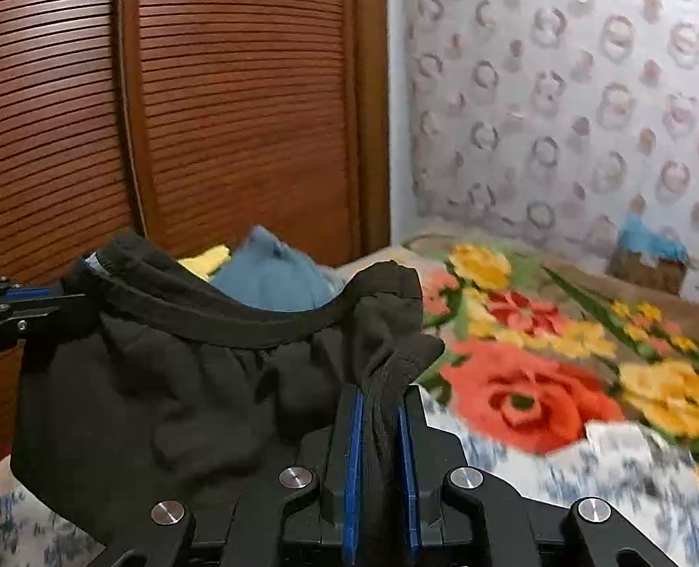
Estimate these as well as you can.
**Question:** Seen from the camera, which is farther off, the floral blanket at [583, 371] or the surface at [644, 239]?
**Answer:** surface at [644, 239]

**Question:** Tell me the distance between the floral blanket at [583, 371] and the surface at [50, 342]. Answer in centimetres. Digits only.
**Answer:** 92.3

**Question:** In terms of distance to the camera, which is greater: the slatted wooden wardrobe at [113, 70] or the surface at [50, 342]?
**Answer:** slatted wooden wardrobe at [113, 70]

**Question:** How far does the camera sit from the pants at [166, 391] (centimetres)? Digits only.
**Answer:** 18.3

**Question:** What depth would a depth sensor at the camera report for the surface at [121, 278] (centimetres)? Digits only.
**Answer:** 20.2

